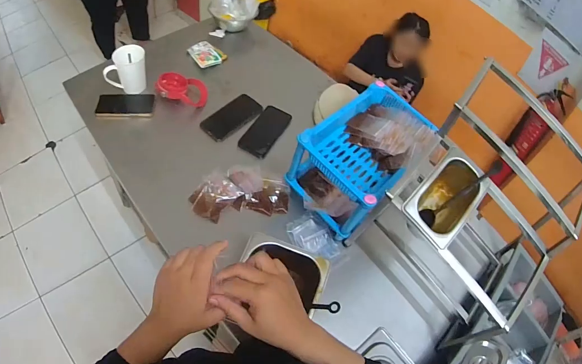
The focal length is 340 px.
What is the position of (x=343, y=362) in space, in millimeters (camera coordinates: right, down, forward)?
(74, 214, 366)

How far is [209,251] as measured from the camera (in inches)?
15.30

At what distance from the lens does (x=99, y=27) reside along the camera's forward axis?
1.654 meters

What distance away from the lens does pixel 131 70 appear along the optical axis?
30.97 inches

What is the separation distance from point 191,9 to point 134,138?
6.119 ft

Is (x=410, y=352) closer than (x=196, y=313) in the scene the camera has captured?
No

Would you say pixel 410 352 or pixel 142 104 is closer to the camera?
pixel 410 352

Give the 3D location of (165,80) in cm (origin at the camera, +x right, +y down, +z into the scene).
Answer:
(-33.8, -27.4, 85.7)

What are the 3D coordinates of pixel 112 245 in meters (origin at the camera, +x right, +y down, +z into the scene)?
(-0.772, 0.303, 1.364)

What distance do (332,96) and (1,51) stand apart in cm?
259.2

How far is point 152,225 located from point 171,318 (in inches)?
14.73

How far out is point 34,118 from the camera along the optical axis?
157.1 centimetres

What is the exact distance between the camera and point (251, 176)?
79.1cm

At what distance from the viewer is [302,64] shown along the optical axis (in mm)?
1073

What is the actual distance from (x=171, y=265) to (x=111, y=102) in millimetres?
669

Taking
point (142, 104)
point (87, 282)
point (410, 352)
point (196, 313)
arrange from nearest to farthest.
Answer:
point (196, 313)
point (410, 352)
point (142, 104)
point (87, 282)

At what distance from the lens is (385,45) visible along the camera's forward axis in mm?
1644

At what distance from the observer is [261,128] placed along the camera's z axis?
89.2cm

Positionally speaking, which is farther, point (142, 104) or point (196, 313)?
point (142, 104)

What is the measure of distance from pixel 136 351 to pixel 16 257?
136.5 cm

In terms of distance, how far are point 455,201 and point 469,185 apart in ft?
0.175

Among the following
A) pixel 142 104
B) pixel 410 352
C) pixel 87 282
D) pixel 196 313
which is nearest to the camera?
pixel 196 313

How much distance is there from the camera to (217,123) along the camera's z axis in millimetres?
861
